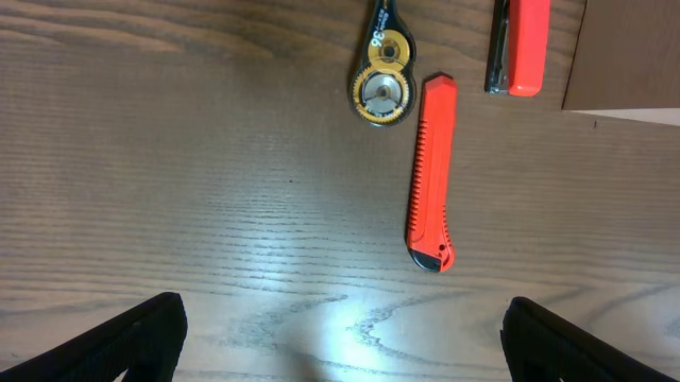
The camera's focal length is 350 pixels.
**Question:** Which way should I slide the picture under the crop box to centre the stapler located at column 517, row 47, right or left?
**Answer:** left

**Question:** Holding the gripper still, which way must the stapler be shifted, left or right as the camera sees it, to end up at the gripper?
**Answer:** left

